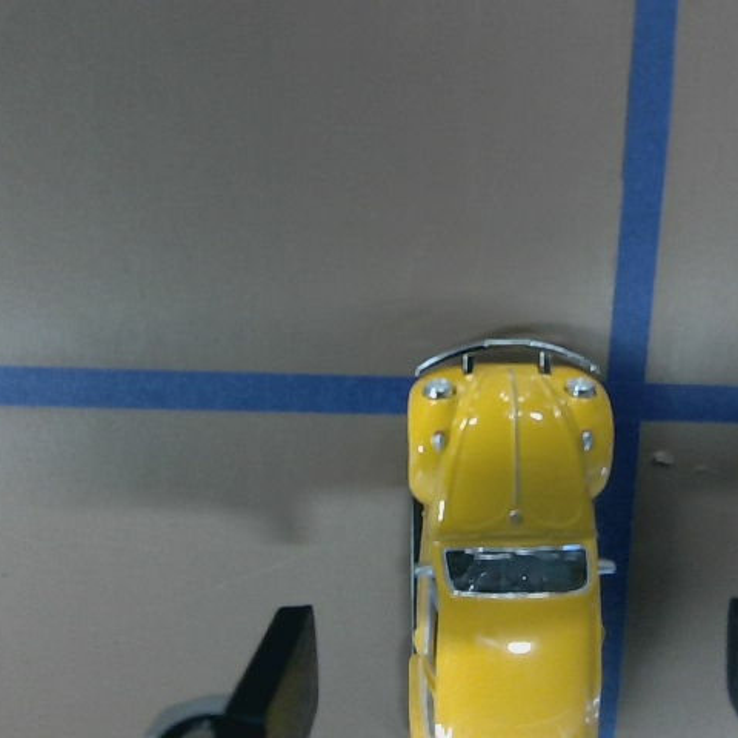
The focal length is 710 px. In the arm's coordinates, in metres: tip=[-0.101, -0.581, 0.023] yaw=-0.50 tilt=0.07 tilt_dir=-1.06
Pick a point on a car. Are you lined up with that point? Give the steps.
Car: at (509, 434)
Going straight down, the gripper lands at: (516, 627)
Error right in the image ~ 0.000 m
Error up in the image ~ 0.044 m
Image right, in the arm's axes = (cos(yaw), sin(yaw)) = (cos(-0.50), sin(-0.50)) = (0.878, -0.479)
Image up, in the arm's axes = (-sin(yaw), cos(yaw)) = (0.479, 0.878)
Move = error right * image right + error up * image up = 0.000 * (0.878, -0.479) + 0.044 * (0.479, 0.878) = (0.021, 0.039) m
New position = tip + move = (-0.101, -0.581) + (0.021, 0.039) = (-0.080, -0.542) m
Length of the move = sqrt(0.021**2 + 0.039**2) = 0.044 m
Lined up (within 0.02 m)? 0.044 >= 0.02, so no
